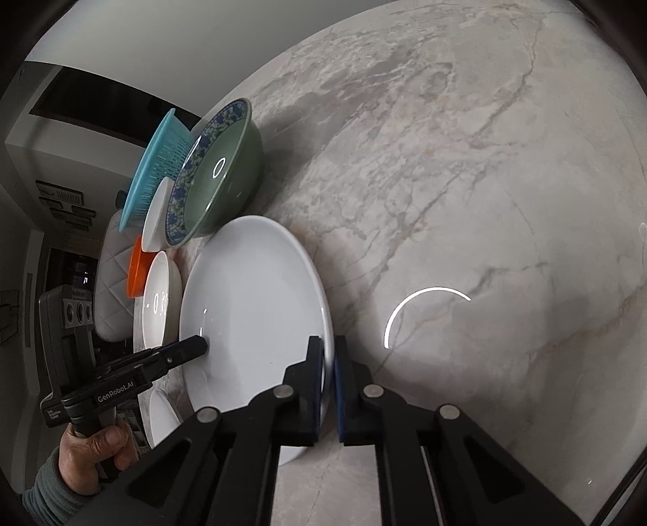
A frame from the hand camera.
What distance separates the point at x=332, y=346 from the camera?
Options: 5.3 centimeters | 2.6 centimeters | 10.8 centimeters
10.8 centimeters
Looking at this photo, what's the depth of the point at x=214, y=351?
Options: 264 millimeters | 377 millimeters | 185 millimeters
185 millimeters
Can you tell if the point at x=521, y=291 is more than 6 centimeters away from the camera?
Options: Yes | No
Yes
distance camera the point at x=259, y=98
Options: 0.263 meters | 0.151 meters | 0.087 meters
0.263 meters
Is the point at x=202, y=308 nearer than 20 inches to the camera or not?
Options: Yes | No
Yes
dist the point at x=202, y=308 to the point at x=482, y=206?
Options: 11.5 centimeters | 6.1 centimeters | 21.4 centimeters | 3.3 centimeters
21.4 centimeters
